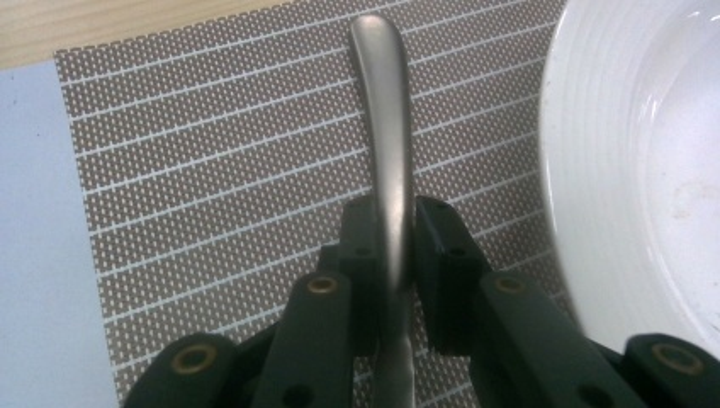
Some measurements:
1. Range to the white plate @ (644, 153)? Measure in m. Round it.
About 0.11 m
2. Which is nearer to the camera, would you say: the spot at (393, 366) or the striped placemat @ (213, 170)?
The spot at (393, 366)
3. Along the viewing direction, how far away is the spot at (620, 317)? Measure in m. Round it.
About 0.08 m
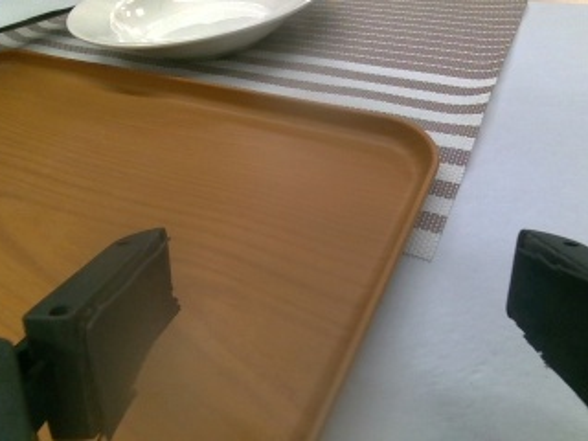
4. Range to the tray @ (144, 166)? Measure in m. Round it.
About 0.21 m
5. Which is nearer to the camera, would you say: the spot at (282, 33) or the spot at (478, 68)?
The spot at (478, 68)
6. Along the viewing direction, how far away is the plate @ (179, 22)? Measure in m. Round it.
About 0.35 m
